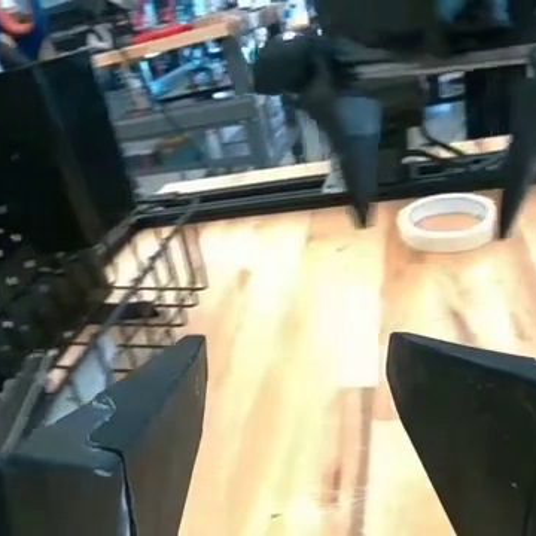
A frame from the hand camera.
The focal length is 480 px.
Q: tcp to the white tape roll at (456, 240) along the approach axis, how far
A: 0.351 metres
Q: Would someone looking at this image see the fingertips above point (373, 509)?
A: Yes
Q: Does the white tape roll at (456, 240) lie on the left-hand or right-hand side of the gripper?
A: Right
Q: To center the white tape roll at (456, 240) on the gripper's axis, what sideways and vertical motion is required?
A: 0.175 metres to the right / 0.074 metres down
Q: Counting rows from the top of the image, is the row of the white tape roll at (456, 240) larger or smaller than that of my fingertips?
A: Smaller
